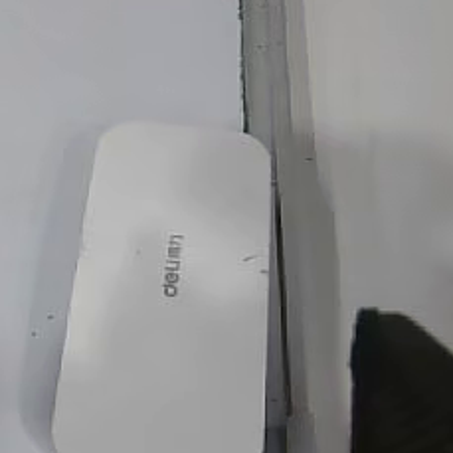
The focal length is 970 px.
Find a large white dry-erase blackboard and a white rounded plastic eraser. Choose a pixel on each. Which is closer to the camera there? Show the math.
Large white dry-erase blackboard: at (270, 34), depth ≈ 41.9 cm
White rounded plastic eraser: at (165, 311), depth ≈ 29.7 cm
Compare the depths: 29.7 < 41.9
Closer: white rounded plastic eraser
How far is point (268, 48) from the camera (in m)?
0.414
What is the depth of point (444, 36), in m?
0.425
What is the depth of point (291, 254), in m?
0.356
